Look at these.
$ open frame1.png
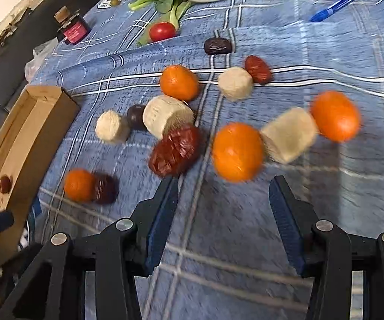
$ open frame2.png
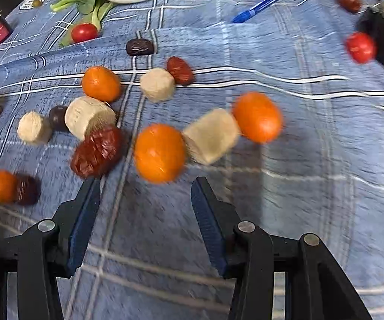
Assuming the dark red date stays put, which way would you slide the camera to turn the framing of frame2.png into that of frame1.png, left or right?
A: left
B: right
A
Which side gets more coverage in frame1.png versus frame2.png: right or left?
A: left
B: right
A
